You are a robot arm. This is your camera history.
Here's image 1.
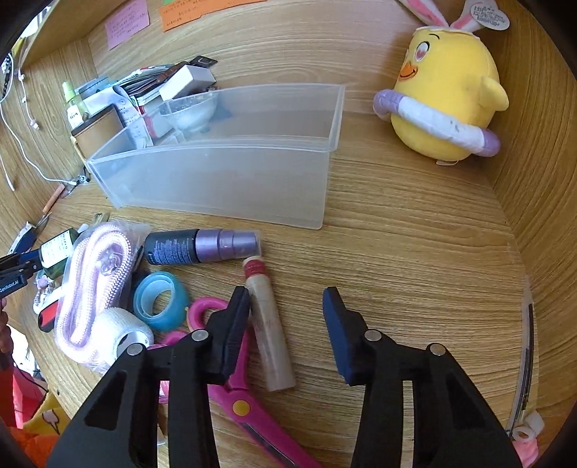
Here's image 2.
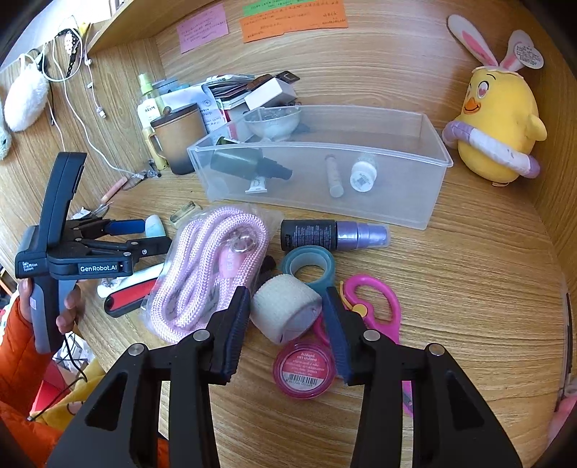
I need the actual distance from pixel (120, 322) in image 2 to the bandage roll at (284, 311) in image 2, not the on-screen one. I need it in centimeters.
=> 17.0 centimeters
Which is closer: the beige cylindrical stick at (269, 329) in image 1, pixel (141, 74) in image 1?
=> The beige cylindrical stick at (269, 329) in image 1
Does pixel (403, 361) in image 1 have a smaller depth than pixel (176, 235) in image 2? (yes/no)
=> Yes
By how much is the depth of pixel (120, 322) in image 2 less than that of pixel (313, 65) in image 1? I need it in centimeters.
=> 11.1 centimeters
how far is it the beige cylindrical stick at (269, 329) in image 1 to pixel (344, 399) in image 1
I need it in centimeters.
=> 5.9 centimeters
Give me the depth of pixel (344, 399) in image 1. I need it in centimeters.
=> 9.5 centimeters
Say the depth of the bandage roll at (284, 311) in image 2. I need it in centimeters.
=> 10.9 centimeters
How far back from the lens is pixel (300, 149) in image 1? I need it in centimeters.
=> 11.3 centimeters
